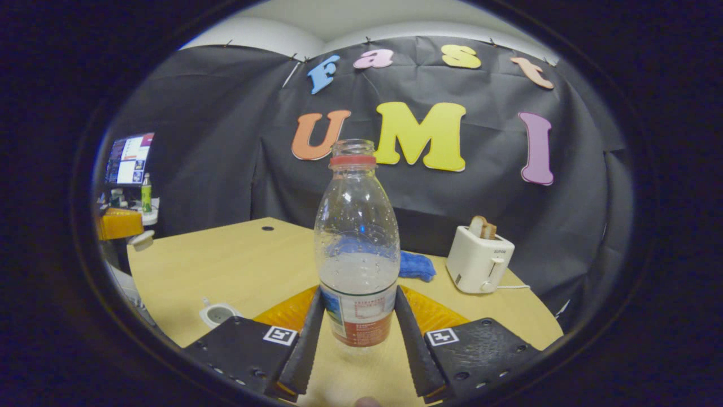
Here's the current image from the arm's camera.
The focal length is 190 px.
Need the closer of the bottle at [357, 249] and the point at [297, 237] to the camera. the bottle at [357, 249]
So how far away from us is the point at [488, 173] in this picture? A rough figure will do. approx. 0.49 m
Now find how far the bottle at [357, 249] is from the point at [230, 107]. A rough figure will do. approx. 1.24 m
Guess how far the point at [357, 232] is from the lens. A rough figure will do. approx. 0.10 m
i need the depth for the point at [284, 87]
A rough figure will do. approx. 0.97 m
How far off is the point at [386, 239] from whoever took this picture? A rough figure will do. approx. 0.11 m
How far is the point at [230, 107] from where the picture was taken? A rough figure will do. approx. 0.71 m
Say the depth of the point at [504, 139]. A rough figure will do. approx. 0.45 m
